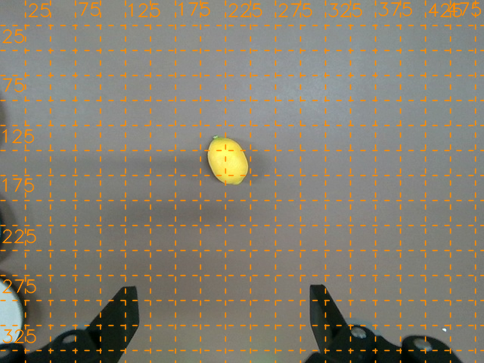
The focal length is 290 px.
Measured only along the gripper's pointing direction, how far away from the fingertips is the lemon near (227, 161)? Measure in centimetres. 35.8
